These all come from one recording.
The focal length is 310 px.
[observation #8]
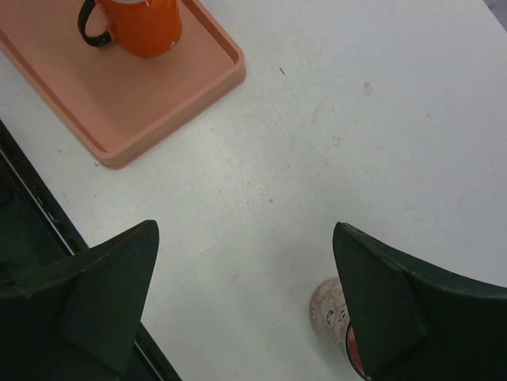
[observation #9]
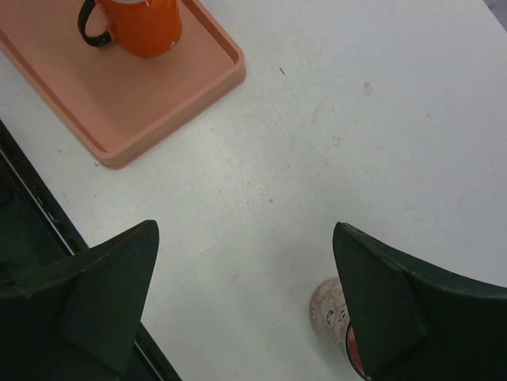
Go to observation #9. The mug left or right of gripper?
left

